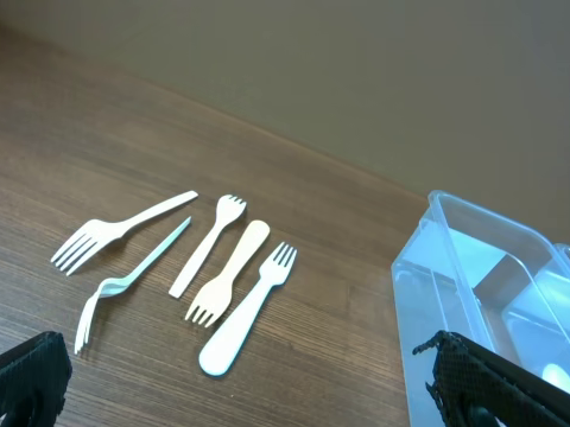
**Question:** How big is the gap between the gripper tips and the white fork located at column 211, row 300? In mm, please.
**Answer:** approximately 220 mm

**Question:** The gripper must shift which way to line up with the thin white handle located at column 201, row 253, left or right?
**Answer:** left

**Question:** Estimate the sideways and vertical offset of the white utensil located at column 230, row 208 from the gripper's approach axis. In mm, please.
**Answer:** 24 mm to the left / 102 mm down

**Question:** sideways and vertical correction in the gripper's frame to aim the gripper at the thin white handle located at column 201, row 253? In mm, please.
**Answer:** 48 mm to the left / 114 mm down

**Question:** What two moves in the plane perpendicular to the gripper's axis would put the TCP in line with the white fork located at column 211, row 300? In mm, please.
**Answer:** 33 mm to the left / 127 mm down

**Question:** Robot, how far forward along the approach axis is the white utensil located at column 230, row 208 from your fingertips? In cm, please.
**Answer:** approximately 30.1 cm

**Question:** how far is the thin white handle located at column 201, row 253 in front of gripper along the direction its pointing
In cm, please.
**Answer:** approximately 22.9 cm

